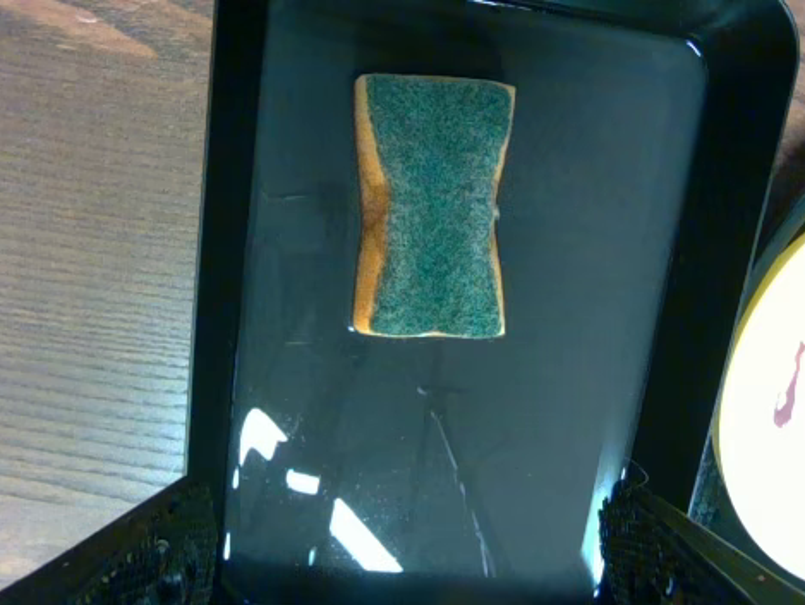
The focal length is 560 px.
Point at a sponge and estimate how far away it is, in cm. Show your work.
Position in the image: (435, 207)
Edge pixels: (430, 336), (436, 75)
Size in pixels = sqrt((436 - 430)^2 + (336 - 75)^2) = 261 px
Actual size: about 8.8 cm
Depth = focal length * actual size / size in pixels = 560 * 8.8 / 261 = 18.9 cm
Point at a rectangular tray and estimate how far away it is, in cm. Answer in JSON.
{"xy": [594, 346], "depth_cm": 23.6}
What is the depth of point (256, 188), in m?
0.210
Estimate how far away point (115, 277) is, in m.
0.215
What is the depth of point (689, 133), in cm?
22.2
